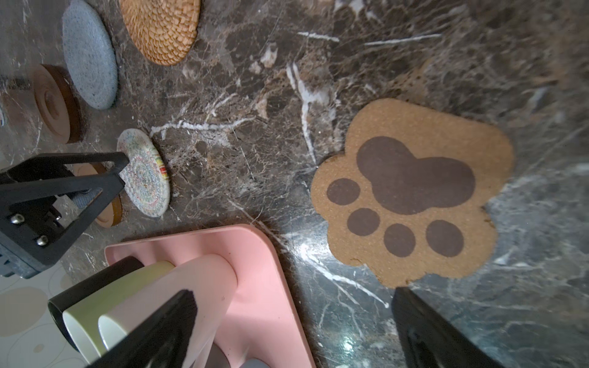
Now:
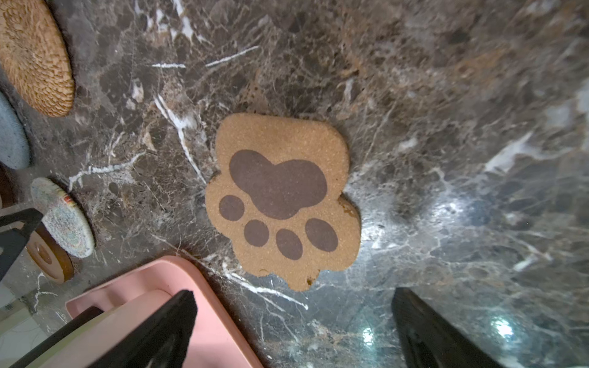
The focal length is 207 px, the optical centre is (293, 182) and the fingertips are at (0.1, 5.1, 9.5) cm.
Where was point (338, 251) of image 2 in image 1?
[458, 258]
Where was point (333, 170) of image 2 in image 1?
[489, 177]
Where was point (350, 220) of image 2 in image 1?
[488, 230]
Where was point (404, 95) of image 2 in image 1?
out of view
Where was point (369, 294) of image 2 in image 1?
[470, 307]
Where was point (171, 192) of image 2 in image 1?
[269, 163]
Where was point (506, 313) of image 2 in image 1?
out of view
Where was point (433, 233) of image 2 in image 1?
[579, 261]
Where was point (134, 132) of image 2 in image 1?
[248, 96]
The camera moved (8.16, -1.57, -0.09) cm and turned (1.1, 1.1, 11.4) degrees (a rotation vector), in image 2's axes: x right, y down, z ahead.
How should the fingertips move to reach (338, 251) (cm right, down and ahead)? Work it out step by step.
Same point in image 1: (458, 258)
Lens distortion: small
Corrected for the turn = (458, 258) rotated by (-1.1, -1.1, -11.4) degrees = (464, 228)
Parallax in x = 464 - 338 = 126 px
Pixels from centre = 464 - 293 = 171 px
Depth = (focal length * move right - pixels from centre * move ahead) / parallax = (207 * 8.16 - 171 * (-0.09)) / 126 = (1689.12 - (-15.39)) / 126 = 1704.51 / 126 = 13.5 cm
Right of the camera ~ 2.9 cm
Down from the camera ~ 4.2 cm
From the fingertips = (right, down, depth) - fingertips = (2.9, 4.2, 13.5) - (0.1, 5.1, 9.5) = (2.8, -0.9, 4.0) cm
Would the fingertips close on that exact spot? no
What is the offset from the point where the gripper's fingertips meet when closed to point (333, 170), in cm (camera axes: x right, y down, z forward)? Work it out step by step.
Same point in image 1: (489, 177)
Lens distortion: small
Corrected for the turn = (489, 177) rotated by (-1.1, -1.1, -11.4) degrees = (477, 144)
Parallax in x = 477 - 333 = 144 px
Pixels from centre = 477 - 293 = 184 px
Depth = (focal length * move right - pixels from centre * move ahead) / parallax = (207 * 8.16 - 184 * (-0.09)) / 144 = (1689.12 - (-16.56)) / 144 = 1705.68 / 144 = 11.8 cm
Right of the camera = (x - centre x) * depth / focal length = (333 - 293) * 11.8 / 207 = 2.3 cm
Down from the camera = (y - centre y) * depth / focal length = (170 - 182) * 11.8 / 207 = -0.7 cm
From the fingertips = (right, down, depth) - fingertips = (2.3, -0.7, 11.8) - (0.1, 5.1, 9.5) = (2.2, -5.8, 2.3) cm
Would the fingertips close on that exact spot? no
